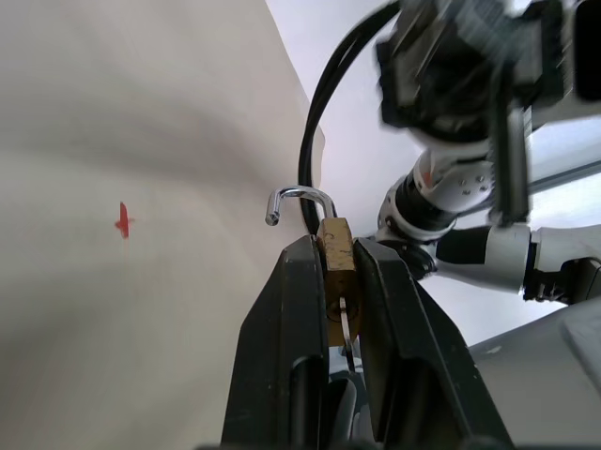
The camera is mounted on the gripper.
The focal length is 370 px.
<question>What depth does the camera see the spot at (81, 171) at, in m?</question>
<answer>Around 0.149 meters.</answer>
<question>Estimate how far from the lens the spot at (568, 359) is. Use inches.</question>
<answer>Around 8.9 inches.</answer>
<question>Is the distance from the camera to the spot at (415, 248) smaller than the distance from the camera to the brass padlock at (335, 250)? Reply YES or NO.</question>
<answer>NO.</answer>
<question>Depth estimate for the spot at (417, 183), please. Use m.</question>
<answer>Around 0.302 meters.</answer>
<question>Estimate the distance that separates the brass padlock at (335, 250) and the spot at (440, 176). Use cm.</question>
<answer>Around 20.6 centimeters.</answer>
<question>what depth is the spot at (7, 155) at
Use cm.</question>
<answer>Around 12.2 centimeters.</answer>
